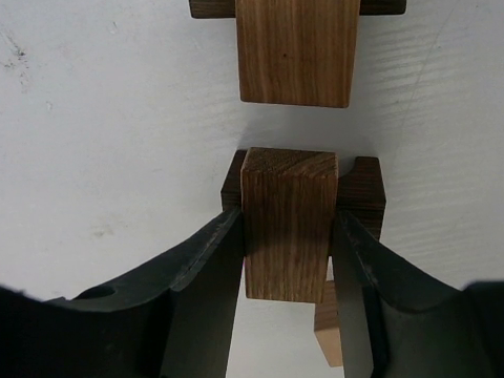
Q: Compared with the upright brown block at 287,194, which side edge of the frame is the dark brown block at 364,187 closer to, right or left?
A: right
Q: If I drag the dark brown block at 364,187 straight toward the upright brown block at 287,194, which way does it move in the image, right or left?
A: left
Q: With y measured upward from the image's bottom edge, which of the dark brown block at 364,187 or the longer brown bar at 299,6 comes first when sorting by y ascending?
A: the dark brown block
